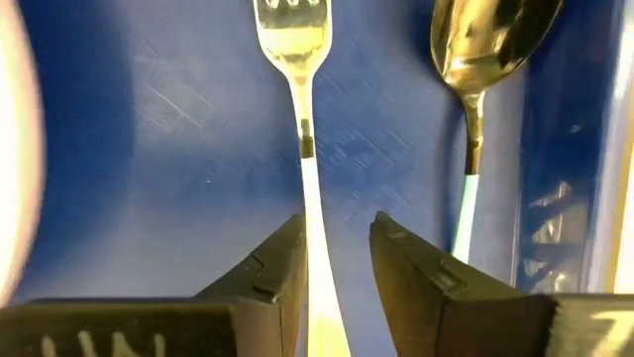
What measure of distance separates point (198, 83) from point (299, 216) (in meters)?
0.063

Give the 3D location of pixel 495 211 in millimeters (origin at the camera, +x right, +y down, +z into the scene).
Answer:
(76, 14, 136)

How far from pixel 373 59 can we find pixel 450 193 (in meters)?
0.063

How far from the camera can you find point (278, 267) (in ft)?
0.226

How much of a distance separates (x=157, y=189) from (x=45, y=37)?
6.4 centimetres

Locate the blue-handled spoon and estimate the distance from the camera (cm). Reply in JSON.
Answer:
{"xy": [480, 45], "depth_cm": 10.5}

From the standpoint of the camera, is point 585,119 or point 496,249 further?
point 496,249

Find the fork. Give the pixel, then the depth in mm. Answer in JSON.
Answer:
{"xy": [294, 59], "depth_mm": 112}

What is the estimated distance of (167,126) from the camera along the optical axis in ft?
0.399

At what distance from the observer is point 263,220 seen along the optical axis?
13.3 centimetres

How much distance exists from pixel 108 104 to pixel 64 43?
0.079ft

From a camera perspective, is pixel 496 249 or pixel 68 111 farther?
pixel 496 249

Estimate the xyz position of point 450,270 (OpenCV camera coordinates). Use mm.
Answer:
(27, 19, 66)

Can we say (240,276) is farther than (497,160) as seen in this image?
No

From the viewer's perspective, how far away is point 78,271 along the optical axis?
13.1 cm

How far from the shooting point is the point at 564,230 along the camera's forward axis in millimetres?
130

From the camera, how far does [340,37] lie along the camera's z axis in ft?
0.392

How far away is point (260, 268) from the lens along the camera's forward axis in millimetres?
69

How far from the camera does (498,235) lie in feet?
0.456
